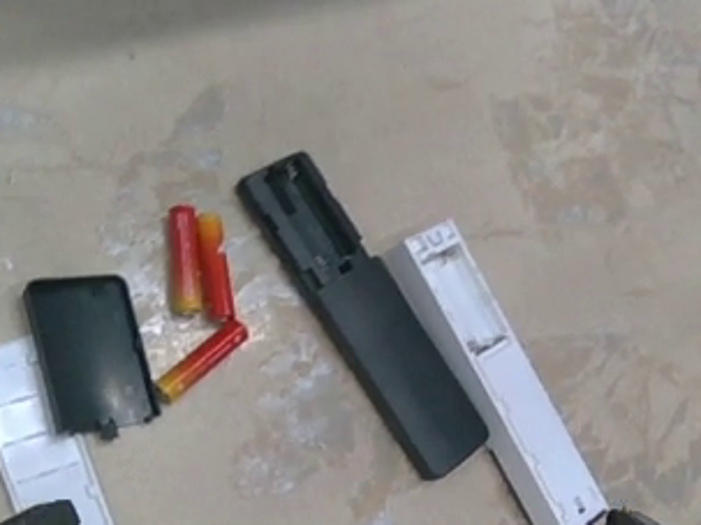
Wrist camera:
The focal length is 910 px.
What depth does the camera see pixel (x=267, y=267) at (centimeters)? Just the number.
37.9
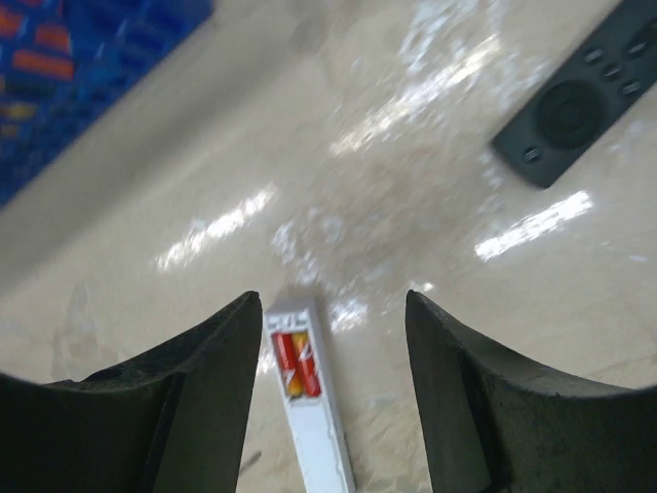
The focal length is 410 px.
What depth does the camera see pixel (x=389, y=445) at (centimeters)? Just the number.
27.4
